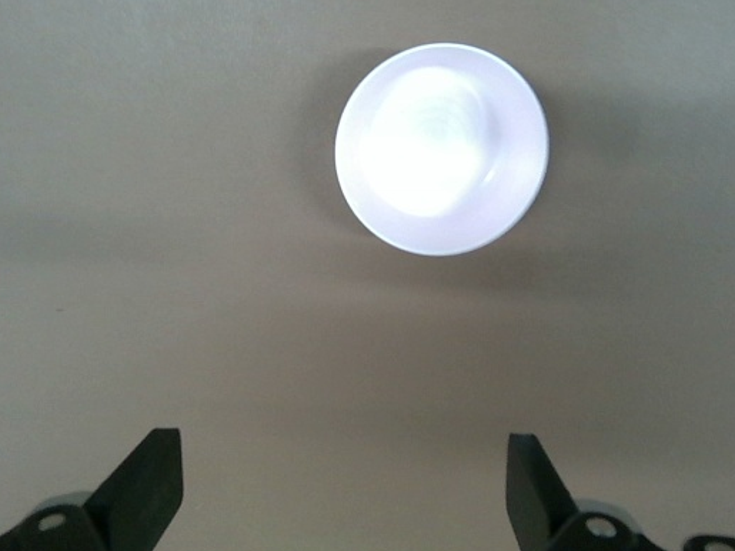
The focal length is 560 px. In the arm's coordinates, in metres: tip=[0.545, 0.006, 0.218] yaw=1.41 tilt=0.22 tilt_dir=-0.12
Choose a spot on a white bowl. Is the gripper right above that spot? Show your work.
White bowl: pixel (443, 146)
Where the gripper would land: (360, 246)
Gap right in the image ≈ 0.055 m
Gap up in the image ≈ 0.069 m
Image right, in the arm's axes = (cos(yaw), sin(yaw)) = (cos(1.41), sin(1.41)) = (0.160, 0.987)
Image up, in the arm's axes = (-sin(yaw), cos(yaw)) = (-0.987, 0.160)
Move = gap right * image right + gap up * image up = 0.055 * (0.160, 0.987) + 0.069 * (-0.987, 0.160) = (-0.059, 0.065) m
Goal = tip + move = (0.545, 0.006) + (-0.059, 0.065) = (0.486, 0.071) m
Distance to move = sqrt((-0.059)^2 + 0.065^2) = 0.088 m
Lined up (within 0.02 m)? 0.088 >= 0.02, so no
